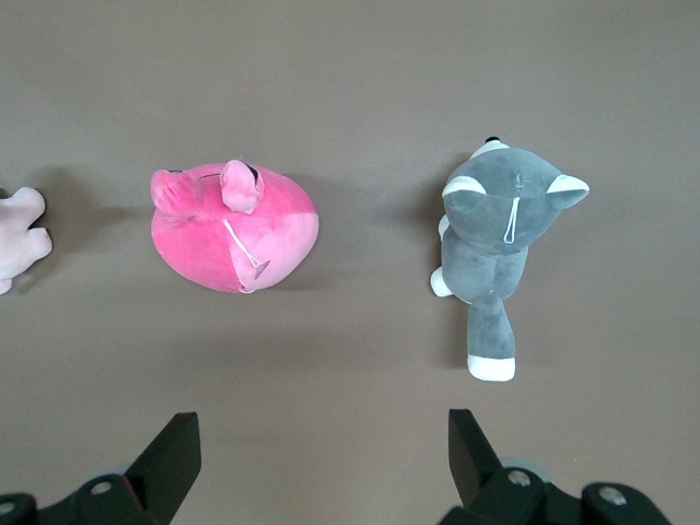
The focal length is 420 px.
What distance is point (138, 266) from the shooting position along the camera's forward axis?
579mm

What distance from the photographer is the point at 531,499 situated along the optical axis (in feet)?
0.316

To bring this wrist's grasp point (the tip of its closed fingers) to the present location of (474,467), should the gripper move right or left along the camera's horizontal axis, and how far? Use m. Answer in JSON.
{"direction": "right", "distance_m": 0.044}

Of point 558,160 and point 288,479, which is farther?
point 288,479

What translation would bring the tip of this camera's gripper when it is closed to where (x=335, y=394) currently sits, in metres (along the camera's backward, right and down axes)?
(-0.424, -0.013, 0.121)

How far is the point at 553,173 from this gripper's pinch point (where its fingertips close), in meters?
0.357

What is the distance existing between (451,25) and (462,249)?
29.5 centimetres

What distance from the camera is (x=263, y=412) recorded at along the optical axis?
0.594 meters

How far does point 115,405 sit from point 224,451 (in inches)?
6.67

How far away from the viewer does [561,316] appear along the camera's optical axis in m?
0.568

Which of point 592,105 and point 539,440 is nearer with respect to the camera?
point 592,105

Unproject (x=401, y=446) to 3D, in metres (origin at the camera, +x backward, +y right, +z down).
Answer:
(-0.592, 0.069, 0.256)

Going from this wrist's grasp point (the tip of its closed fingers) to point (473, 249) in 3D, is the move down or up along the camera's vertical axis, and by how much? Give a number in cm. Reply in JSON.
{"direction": "up", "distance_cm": 7.6}

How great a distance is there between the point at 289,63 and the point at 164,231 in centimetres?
27.5

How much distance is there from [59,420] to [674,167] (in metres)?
0.913

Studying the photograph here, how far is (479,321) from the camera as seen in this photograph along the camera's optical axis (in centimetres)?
48.1

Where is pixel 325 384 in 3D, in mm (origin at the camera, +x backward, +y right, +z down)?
(-587, -38, 167)

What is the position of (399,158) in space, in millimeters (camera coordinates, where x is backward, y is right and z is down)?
(-556, 62, -140)

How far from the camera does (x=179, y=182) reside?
37.9 cm

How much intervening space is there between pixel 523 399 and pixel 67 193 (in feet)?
2.252

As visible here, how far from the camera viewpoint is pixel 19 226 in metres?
0.534

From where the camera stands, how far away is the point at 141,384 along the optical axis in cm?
59.5

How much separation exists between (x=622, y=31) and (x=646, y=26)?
0.029 metres

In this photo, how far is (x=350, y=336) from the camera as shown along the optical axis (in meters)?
0.580
